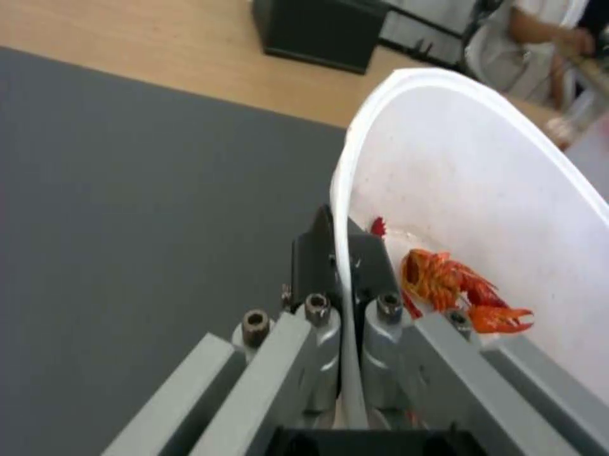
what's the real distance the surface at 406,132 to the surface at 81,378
0.249 m
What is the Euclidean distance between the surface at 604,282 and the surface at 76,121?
0.443 m
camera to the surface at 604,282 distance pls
0.181 m
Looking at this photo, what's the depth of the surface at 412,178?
0.209 m
